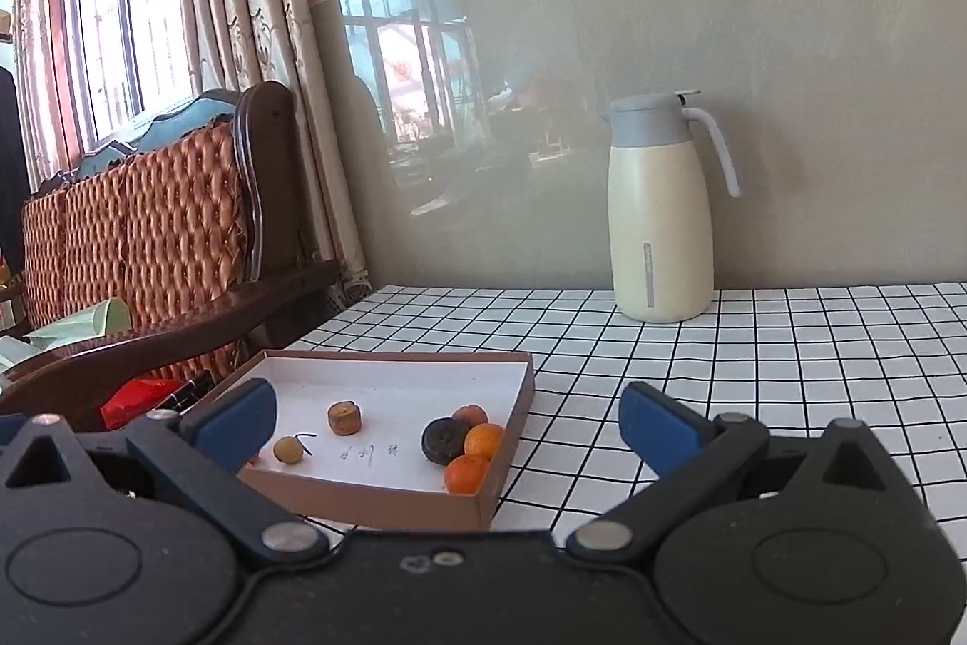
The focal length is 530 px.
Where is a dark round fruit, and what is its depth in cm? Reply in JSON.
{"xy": [444, 439], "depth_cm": 43.0}
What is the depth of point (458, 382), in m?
0.546
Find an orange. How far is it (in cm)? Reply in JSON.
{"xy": [463, 474], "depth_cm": 37.1}
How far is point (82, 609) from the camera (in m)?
0.036
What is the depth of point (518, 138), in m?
0.792
